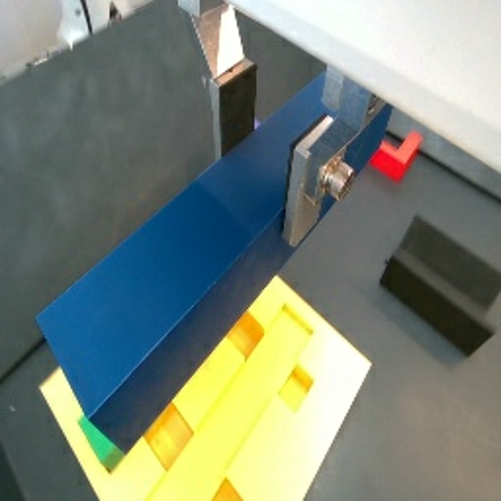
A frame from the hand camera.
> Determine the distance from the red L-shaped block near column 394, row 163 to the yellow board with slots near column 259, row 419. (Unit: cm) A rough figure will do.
38 centimetres.
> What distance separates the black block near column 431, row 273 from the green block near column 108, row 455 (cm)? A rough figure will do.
41 centimetres.
